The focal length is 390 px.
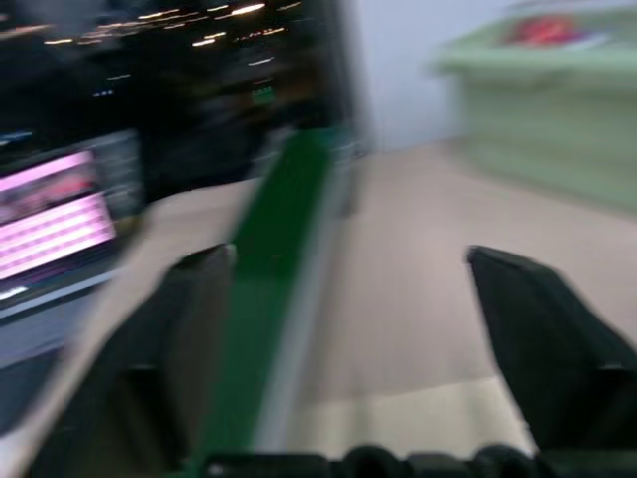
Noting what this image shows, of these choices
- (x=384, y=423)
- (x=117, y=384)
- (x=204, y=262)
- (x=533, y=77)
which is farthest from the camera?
(x=533, y=77)

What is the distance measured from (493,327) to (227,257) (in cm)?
6.9

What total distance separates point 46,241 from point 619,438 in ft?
2.304

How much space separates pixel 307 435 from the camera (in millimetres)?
243

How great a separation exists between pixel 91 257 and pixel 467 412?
57.0cm

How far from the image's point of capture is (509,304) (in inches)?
3.31

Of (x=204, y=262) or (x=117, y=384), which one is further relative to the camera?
(x=204, y=262)

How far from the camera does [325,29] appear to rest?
0.619 metres

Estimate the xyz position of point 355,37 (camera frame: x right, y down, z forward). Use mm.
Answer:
(58, -328, 629)

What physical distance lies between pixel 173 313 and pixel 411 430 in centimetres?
20.7

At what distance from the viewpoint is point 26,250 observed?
1.917 ft

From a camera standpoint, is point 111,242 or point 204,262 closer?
point 204,262

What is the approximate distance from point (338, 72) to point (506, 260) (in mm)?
634

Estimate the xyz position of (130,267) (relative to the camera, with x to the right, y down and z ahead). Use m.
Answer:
(-0.218, 0.031, 0.452)

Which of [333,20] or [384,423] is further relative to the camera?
[333,20]

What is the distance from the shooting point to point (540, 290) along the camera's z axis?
74 millimetres

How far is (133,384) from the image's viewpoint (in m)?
0.065

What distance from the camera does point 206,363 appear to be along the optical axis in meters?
0.080

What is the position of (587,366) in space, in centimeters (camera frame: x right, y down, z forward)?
(4.4, 2.1, 6.3)

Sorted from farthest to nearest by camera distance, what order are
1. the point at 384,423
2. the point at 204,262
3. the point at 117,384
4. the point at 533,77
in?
the point at 533,77
the point at 384,423
the point at 204,262
the point at 117,384

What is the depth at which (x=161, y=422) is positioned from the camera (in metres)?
0.069

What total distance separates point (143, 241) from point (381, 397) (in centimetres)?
37.5

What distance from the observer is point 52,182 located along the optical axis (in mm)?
602
